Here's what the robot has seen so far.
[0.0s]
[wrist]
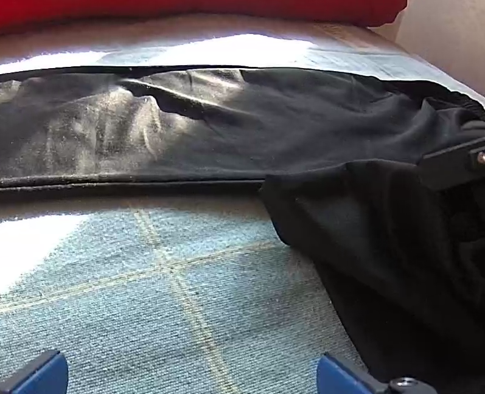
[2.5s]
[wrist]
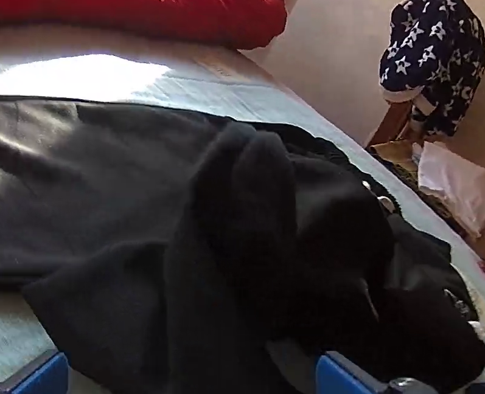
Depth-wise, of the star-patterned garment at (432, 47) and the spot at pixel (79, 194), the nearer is the spot at pixel (79, 194).
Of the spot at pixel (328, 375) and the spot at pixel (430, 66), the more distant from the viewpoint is the spot at pixel (430, 66).
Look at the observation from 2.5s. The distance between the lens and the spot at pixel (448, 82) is 1260 millimetres.
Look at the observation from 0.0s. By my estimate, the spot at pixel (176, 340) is 201 millimetres from the camera.
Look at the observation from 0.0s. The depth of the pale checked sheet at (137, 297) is 217 millimetres.
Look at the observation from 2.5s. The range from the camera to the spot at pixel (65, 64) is 489 millimetres.
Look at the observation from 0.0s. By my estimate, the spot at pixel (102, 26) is 573 millimetres from the camera.
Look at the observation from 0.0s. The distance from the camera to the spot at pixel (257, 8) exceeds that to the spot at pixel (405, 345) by 516 millimetres.
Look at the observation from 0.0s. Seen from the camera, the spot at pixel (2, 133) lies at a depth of 321 millimetres.
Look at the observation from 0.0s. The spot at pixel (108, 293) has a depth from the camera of 215 millimetres.
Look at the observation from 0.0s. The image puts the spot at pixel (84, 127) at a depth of 344 millimetres.
